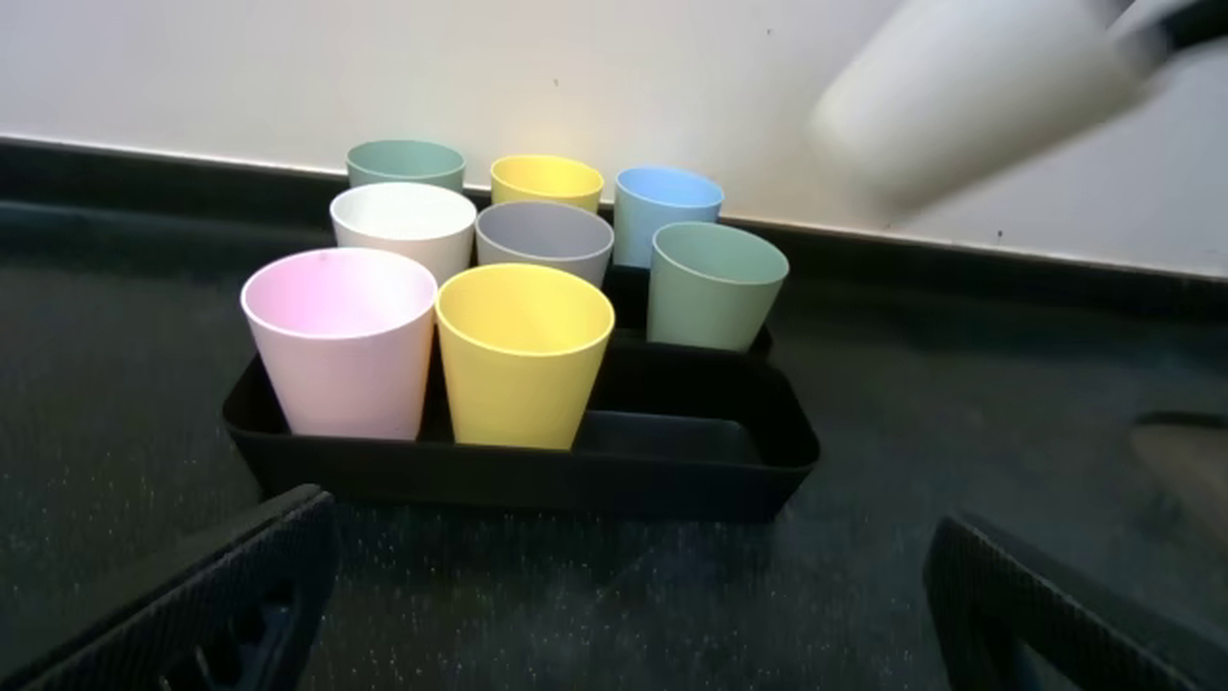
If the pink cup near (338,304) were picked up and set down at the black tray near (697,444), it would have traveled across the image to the right.
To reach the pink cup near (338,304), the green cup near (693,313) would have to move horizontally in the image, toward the left.
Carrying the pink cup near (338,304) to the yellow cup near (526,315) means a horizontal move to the right in the frame.
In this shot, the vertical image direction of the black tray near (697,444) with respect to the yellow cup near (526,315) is down.
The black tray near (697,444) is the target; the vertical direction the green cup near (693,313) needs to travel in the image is down.
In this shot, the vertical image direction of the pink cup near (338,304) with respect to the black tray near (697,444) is up.
